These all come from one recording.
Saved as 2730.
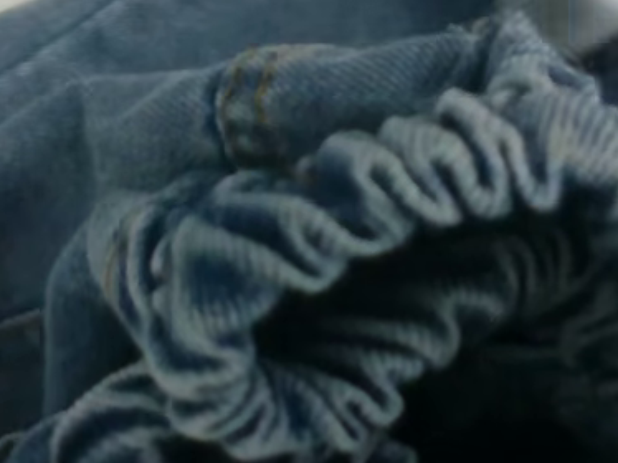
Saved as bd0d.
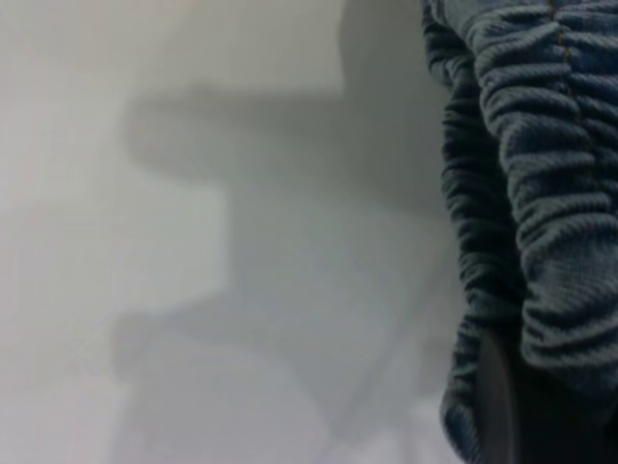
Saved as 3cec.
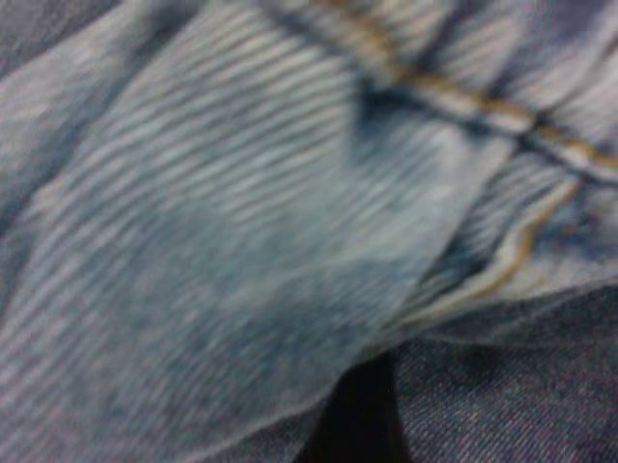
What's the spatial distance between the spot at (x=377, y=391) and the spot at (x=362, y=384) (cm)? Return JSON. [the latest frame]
{"value_cm": 0.3}

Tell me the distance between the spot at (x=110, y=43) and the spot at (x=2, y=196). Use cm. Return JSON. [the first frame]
{"value_cm": 5.4}

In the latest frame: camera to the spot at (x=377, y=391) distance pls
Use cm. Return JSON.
{"value_cm": 9.9}

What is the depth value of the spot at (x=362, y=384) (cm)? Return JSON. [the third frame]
{"value_cm": 10.1}

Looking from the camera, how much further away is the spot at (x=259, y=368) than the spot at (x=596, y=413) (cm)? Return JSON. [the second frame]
{"value_cm": 12.0}

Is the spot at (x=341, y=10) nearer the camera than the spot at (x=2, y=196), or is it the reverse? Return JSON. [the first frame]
{"value": "spot at (x=2, y=196)"}

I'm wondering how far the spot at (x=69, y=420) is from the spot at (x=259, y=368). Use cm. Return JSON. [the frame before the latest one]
{"value_cm": 6.7}

